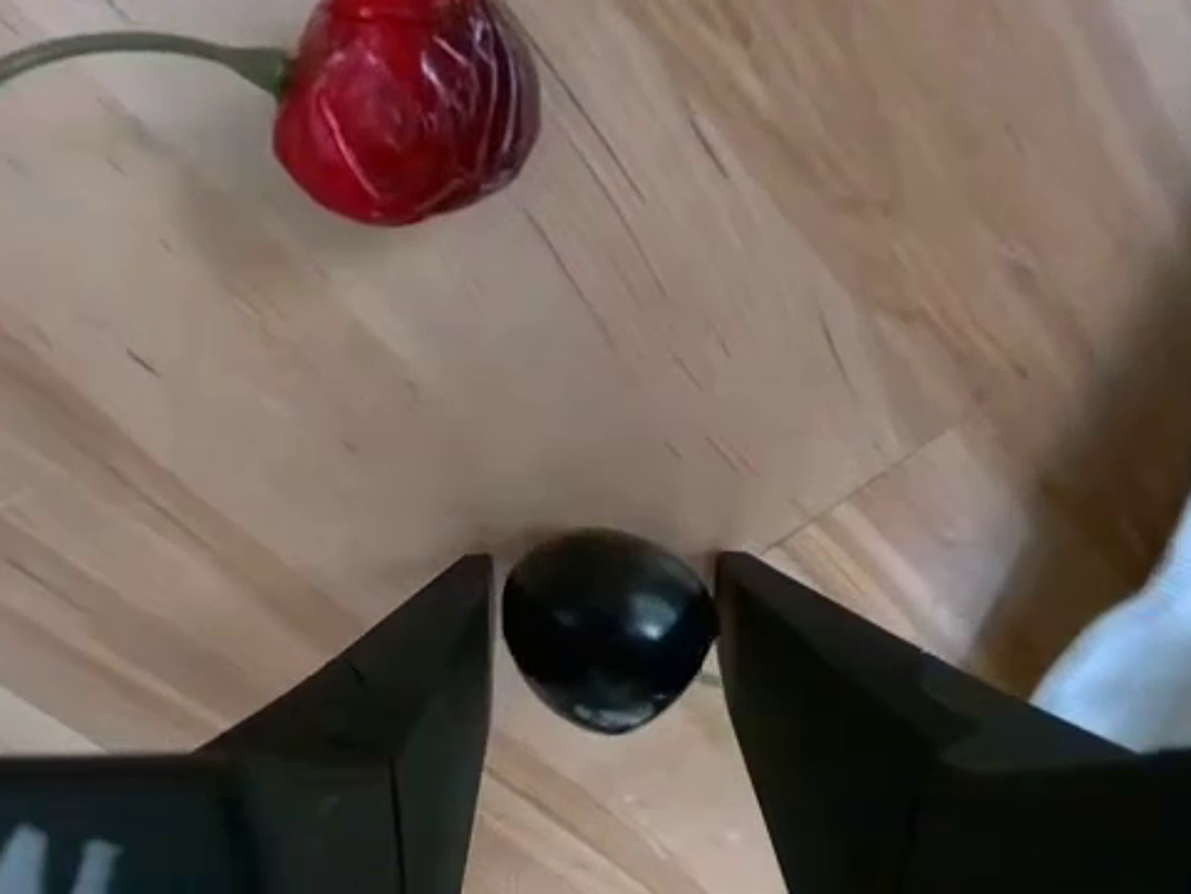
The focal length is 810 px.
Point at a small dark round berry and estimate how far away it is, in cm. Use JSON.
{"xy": [604, 627], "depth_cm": 9.4}
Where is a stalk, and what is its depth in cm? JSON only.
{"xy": [254, 65], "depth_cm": 8.1}
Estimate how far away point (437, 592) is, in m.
0.091
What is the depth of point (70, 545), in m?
0.114
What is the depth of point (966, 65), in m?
0.081
